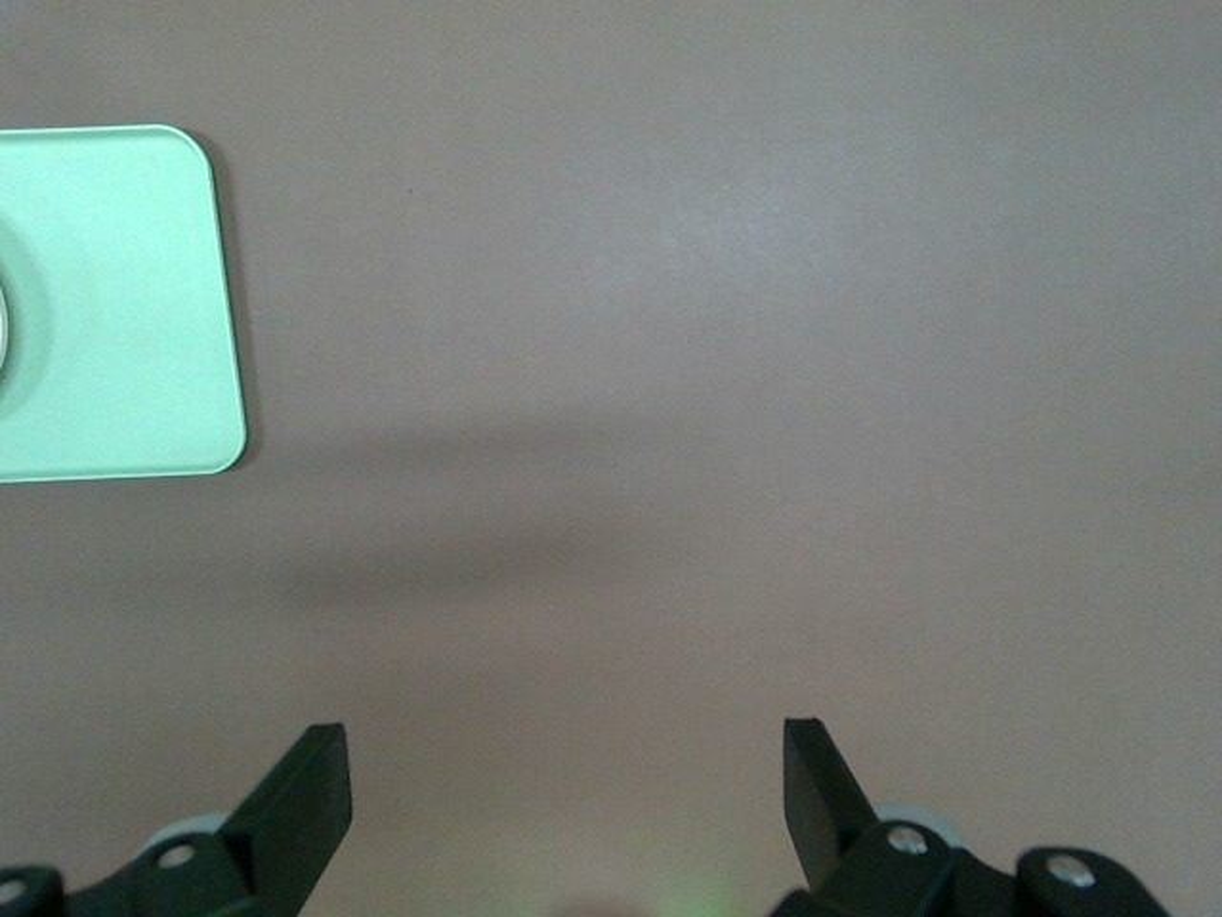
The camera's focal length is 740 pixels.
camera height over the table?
59 cm.
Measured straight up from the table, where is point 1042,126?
0 cm.
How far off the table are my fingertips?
44 cm.
